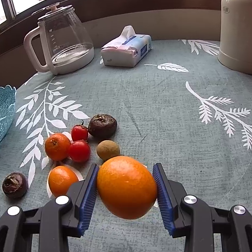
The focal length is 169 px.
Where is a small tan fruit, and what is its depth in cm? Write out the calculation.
Pixel: (108, 150)
Opposite edges: (97, 154), (118, 144)
Size in the image = sqrt((118 - 97)^2 + (154 - 144)^2) = 23 px
True size ≈ 3.0 cm
Distance = focal length * true size / size in the image = 169 * 3.0 / 23 = 22.0 cm
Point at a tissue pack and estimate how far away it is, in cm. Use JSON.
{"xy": [126, 47], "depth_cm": 37.6}
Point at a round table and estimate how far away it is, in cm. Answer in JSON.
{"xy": [182, 114], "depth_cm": 25.0}
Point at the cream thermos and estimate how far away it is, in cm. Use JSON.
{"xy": [242, 24], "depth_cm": 24.6}
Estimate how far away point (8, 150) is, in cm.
26.3
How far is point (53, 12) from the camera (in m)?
0.356
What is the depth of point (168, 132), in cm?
23.0
